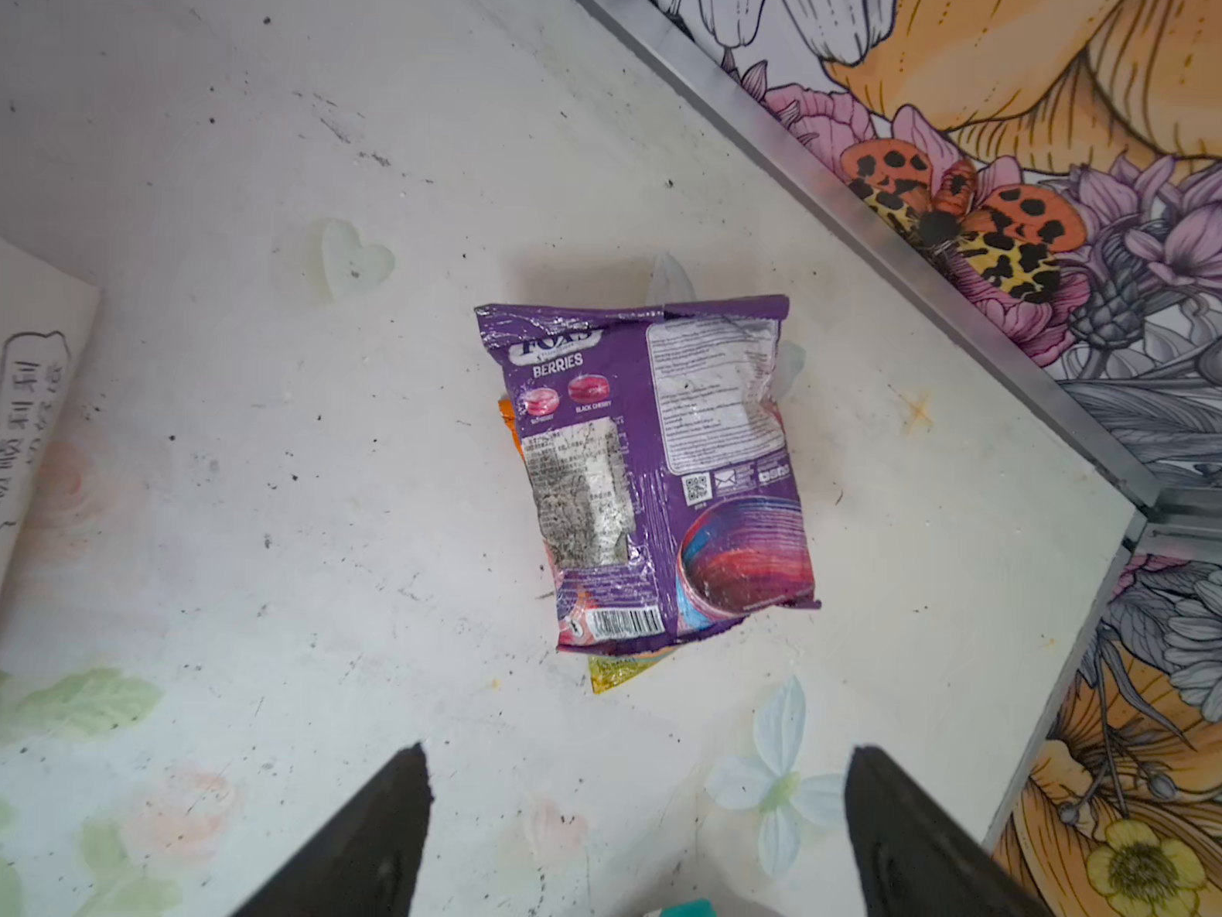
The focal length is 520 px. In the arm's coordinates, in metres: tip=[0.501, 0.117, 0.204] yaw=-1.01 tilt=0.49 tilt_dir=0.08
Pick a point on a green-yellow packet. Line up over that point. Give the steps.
Green-yellow packet: pixel (616, 674)
Going straight down, the gripper lands at: (555, 586)
Offset right in the picture ≈ 0.034 m
Offset up in the picture ≈ -0.052 m
Picture right, in the arm's axes = (cos(yaw), sin(yaw)) = (cos(-1.01), sin(-1.01)) = (0.532, -0.847)
Picture up, in the arm's axes = (-sin(yaw), cos(yaw)) = (0.847, 0.532)
Move = offset right × picture right + offset up × picture up = 0.034 × (0.532, -0.847) + (-0.052) × (0.847, 0.532) = (-0.026, -0.056) m
Goal = tip + move = (0.501, 0.117) + (-0.026, -0.056) = (0.475, 0.061) m
Distance to move = √((-0.026)² + (-0.056)²) = 0.062 m
Already lined up (within 0.02 m)? 0.062 ≥ 0.02, so no
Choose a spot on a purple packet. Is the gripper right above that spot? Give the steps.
Purple packet: pixel (650, 470)
Going straight down, the gripper lands at: (555, 586)
Offset right in the picture ≈ 0.037 m
Offset up in the picture ≈ 0.049 m
Picture right, in the arm's axes = (cos(yaw), sin(yaw)) = (cos(-1.01), sin(-1.01)) = (0.532, -0.847)
Picture up, in the arm's axes = (-sin(yaw), cos(yaw)) = (0.847, 0.532)
Move = offset right × picture right + offset up × picture up = 0.037 × (0.532, -0.847) + 0.049 × (0.847, 0.532) = (0.061, -0.005) m
Goal = tip + move = (0.501, 0.117) + (0.061, -0.005) = (0.562, 0.112) m
Distance to move = √(0.061² + (-0.005)²) = 0.061 m
Lined up (within 0.02 m)? 0.061 ≥ 0.02, so no
